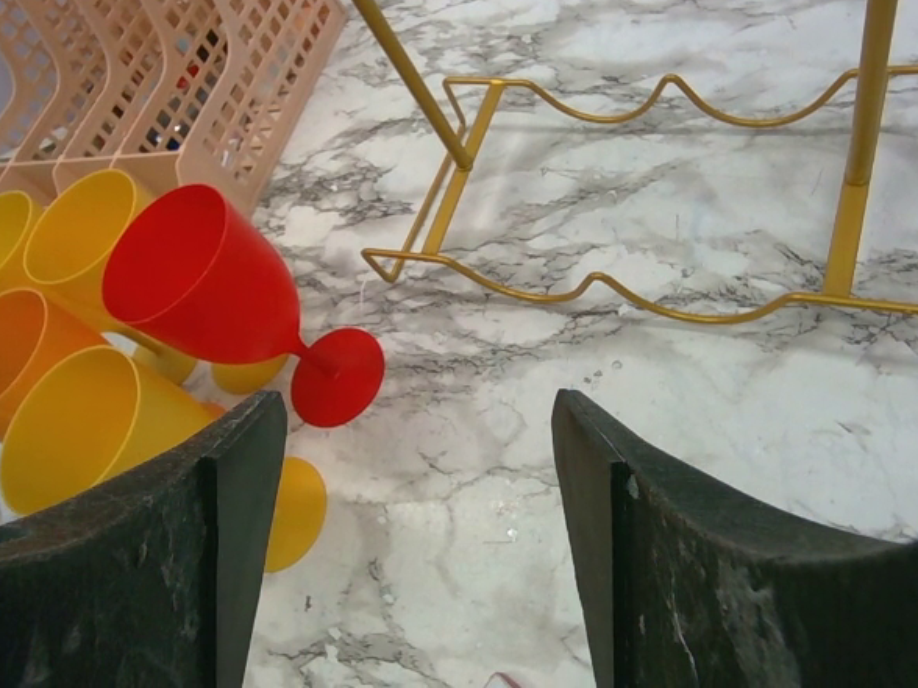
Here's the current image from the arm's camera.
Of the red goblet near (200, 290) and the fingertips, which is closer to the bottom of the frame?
the fingertips

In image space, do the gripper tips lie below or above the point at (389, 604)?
above

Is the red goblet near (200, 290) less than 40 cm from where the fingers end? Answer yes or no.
yes

